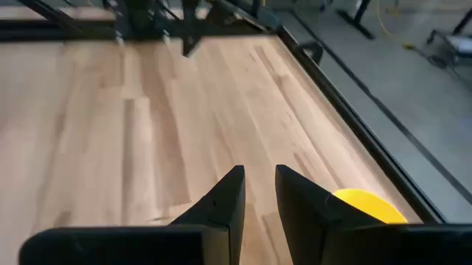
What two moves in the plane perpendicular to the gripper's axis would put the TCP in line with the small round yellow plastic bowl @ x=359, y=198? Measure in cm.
right by 15.0 cm and down by 14.0 cm
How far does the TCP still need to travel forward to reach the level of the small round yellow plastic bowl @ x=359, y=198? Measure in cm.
17.6 cm
